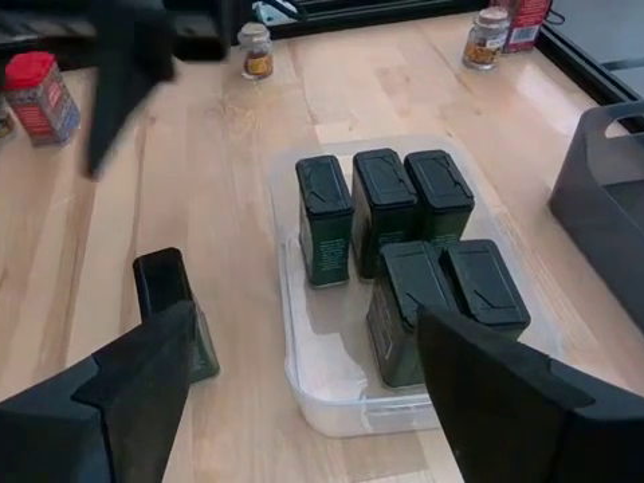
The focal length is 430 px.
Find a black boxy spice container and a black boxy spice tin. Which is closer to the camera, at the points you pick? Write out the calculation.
Black boxy spice container: pixel (326, 201), depth: about 28.3 cm
Black boxy spice tin: pixel (487, 295), depth: about 22.9 cm
Compare the depths: 22.9 < 28.3
Answer: black boxy spice tin
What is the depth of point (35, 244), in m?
0.40
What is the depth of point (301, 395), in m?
0.27
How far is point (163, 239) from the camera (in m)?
0.39
